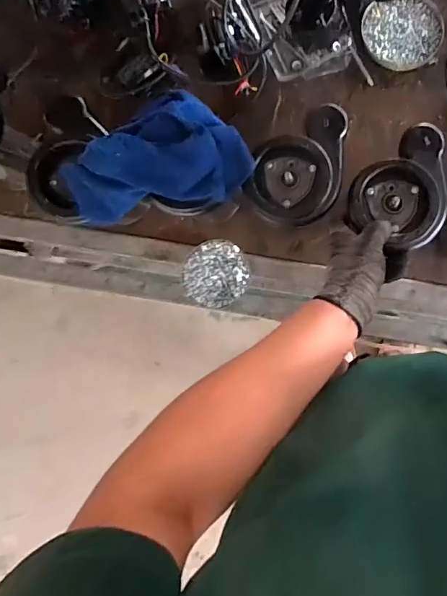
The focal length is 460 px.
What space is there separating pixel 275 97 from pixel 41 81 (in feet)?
1.356

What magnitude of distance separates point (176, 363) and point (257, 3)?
109.2 cm

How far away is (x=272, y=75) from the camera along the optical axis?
71.8 cm

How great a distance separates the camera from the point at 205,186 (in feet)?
1.817

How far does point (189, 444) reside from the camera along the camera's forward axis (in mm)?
414

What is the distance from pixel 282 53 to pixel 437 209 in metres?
0.414

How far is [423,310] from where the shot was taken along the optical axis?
0.690 meters

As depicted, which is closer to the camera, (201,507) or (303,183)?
(201,507)

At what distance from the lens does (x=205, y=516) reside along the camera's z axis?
1.375 feet

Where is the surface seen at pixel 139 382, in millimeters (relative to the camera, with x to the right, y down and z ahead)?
(-238, 230, 1618)

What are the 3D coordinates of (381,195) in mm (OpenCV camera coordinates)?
(204, -135, 552)

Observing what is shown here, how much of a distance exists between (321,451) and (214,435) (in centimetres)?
9.1

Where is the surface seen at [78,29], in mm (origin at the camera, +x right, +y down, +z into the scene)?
(-254, -484, 803)

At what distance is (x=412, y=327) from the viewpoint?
2.278 feet

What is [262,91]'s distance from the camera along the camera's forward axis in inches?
28.79

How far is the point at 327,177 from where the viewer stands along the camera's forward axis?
1.806 feet

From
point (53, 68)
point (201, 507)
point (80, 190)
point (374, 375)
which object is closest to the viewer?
point (201, 507)

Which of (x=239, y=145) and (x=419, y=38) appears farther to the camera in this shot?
(x=419, y=38)

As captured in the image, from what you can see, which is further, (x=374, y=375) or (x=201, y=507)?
(x=374, y=375)

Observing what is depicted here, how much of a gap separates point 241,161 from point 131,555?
15.55 inches

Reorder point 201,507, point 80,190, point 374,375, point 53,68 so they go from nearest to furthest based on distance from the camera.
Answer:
point 201,507, point 374,375, point 80,190, point 53,68

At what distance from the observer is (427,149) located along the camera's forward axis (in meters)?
0.519

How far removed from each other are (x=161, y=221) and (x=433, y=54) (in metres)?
0.542
